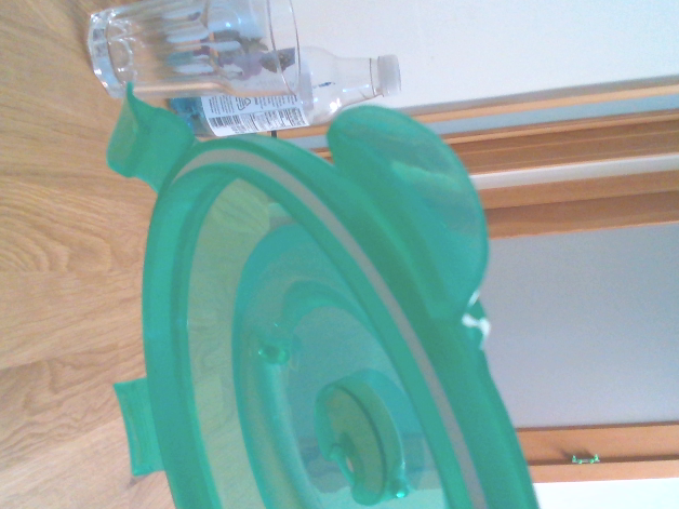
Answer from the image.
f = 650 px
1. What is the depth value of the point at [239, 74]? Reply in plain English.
The camera is separated from the point at [239, 74] by 49 centimeters.
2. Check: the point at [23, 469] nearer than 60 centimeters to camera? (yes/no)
yes
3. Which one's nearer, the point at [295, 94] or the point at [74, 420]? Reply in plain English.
Between the point at [74, 420] and the point at [295, 94], the nearer to the camera turns out to be the point at [74, 420].
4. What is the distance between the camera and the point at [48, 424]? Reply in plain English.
From the viewpoint of this photo, the point at [48, 424] is 40 centimeters away.
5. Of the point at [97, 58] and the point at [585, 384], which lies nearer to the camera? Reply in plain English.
Looking at the point at [97, 58] and the point at [585, 384], what sits nearer the lens is the point at [97, 58].
